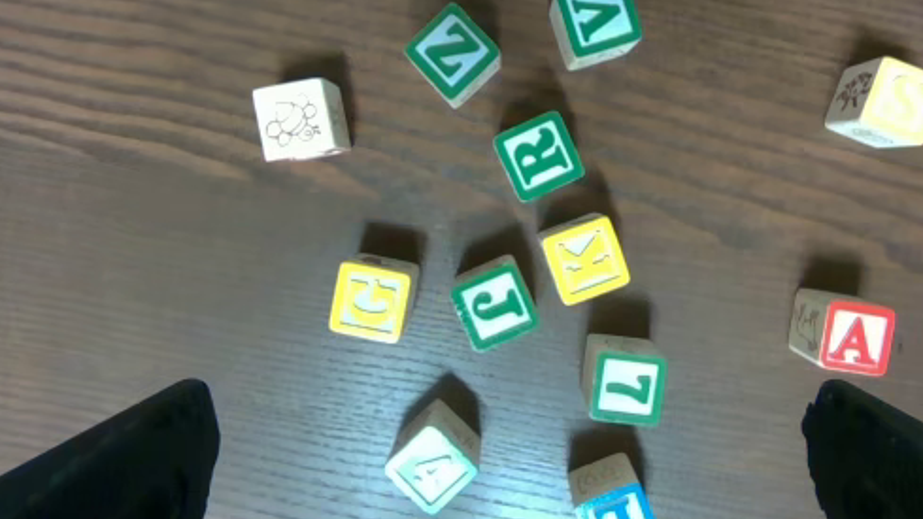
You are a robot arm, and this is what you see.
> To get to the green-framed cube @ (453, 55), what vertical direction in the photo does the yellow cube @ (580, 244) need to move in?
Up
> If the gripper fingers can only open to 7cm, is the green-framed cube @ (453, 55) too wide to fit between them? Yes or no?
No
> Is the yellow cube @ (580, 244) too wide for the robot's fingers, which open to 1cm? Yes or no?
Yes
